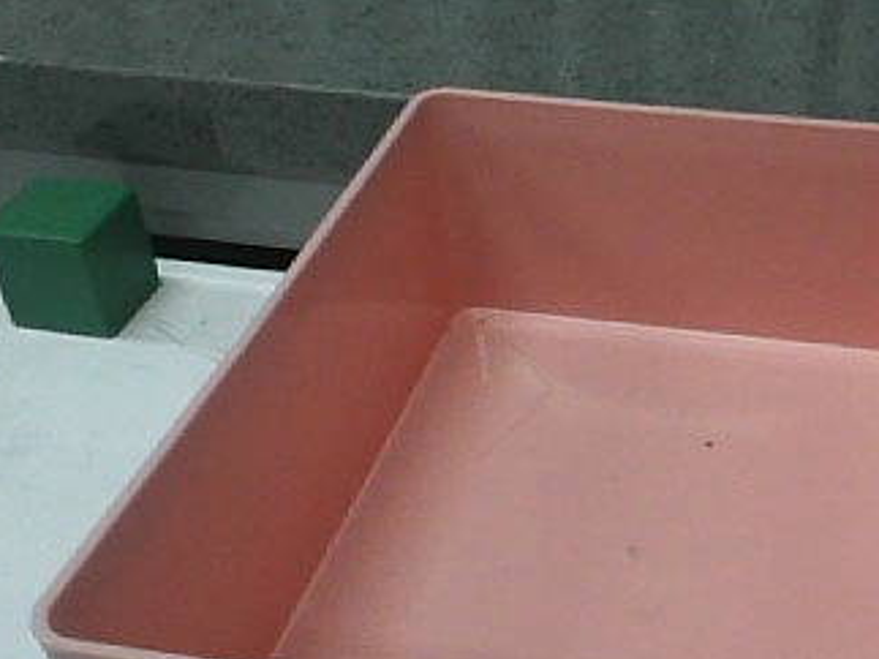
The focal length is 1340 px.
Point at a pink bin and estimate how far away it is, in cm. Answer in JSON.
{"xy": [613, 423], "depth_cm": 54.0}
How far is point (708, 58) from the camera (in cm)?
58.4
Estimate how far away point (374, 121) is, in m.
0.58
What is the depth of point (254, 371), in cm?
41.7
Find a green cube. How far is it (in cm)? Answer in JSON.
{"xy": [69, 246], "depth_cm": 56.6}
